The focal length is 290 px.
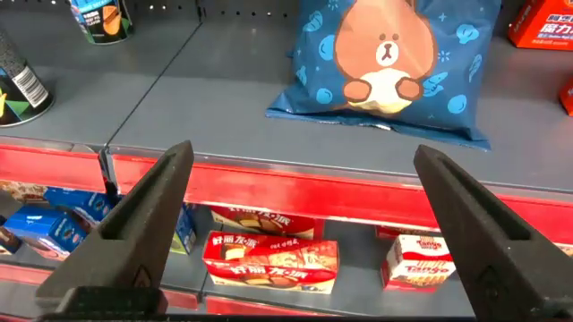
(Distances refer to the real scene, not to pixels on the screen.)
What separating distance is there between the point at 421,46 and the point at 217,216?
0.547m

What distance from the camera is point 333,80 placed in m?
0.273

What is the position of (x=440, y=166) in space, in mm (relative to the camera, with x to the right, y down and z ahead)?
(56, 3, 106)

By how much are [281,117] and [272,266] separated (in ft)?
1.085

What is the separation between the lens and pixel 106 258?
2.71 inches

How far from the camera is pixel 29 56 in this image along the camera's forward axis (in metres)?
0.388

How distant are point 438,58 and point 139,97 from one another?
12.25 inches

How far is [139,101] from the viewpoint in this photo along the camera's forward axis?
1.080ft

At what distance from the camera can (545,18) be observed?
0.390 meters

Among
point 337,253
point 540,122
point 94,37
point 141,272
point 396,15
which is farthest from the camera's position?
point 337,253

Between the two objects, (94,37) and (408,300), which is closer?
(94,37)

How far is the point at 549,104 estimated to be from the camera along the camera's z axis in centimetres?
33.2

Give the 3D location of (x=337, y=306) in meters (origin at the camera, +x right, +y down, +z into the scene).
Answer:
(0.103, 0.297, 0.588)

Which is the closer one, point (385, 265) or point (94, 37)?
point (94, 37)

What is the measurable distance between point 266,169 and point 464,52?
20.0 centimetres

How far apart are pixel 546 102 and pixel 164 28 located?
1.709 ft

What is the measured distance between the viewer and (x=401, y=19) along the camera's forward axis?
0.804 ft

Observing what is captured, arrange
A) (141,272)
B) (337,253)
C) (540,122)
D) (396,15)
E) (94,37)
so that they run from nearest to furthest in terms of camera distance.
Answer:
1. (141,272)
2. (396,15)
3. (540,122)
4. (94,37)
5. (337,253)

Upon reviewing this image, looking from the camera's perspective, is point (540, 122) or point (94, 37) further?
point (94, 37)

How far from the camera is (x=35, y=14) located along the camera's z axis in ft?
1.564

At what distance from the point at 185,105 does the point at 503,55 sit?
0.434 metres

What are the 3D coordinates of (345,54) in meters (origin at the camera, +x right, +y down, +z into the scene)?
(0.053, -0.094, 0.261)

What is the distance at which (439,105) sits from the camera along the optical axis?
274mm
